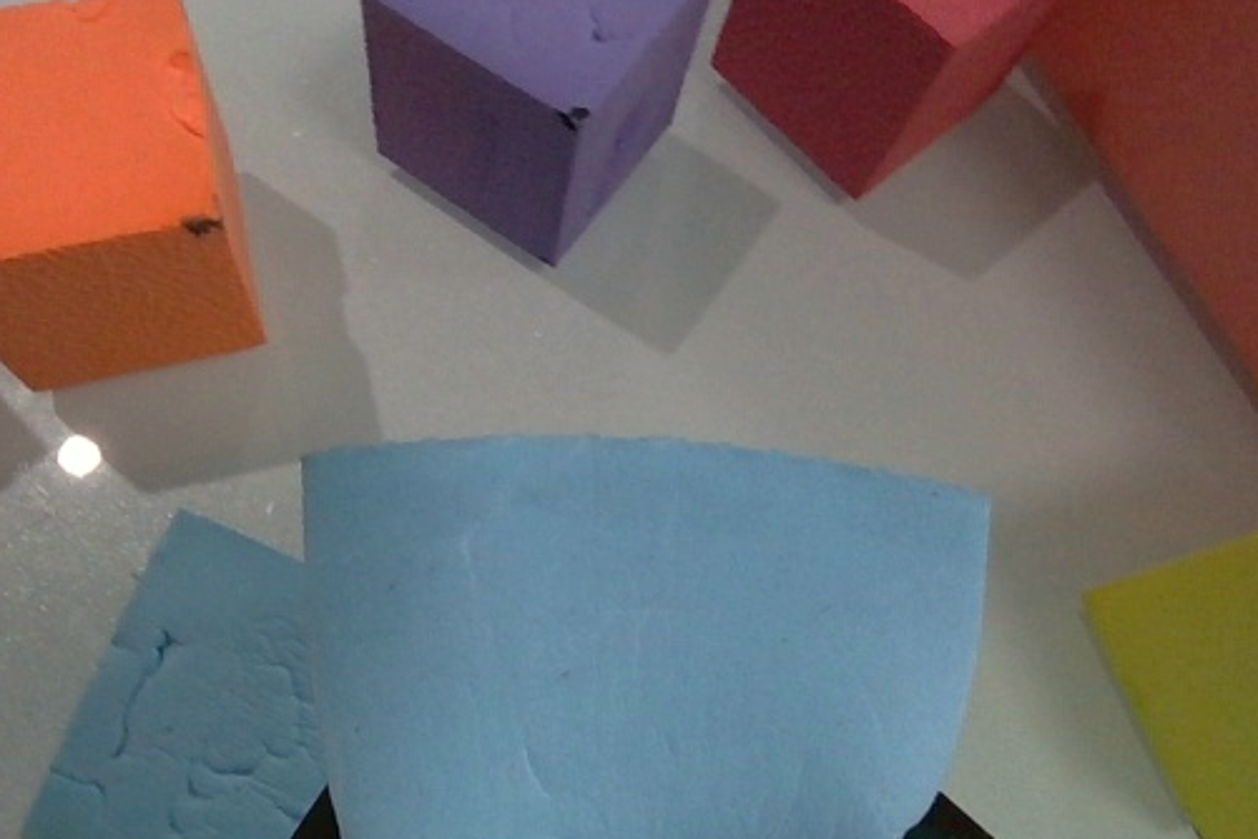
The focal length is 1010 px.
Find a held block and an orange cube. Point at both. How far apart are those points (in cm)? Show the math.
Held block: pixel (641, 724), depth ~ 7.6 cm
Orange cube: pixel (79, 177), depth ~ 19.8 cm
Offset across the image ~ 12.2 cm
Depth offset = 19.8 - 7.6 = 12.2 cm
Distance = sqrt(offset across the image**2 + depth offset**2) = sqrt(12.2**2 + 12.2**2) = 17.3 cm
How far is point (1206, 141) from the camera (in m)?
0.25
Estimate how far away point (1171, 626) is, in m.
0.22
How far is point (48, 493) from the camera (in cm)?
24.3
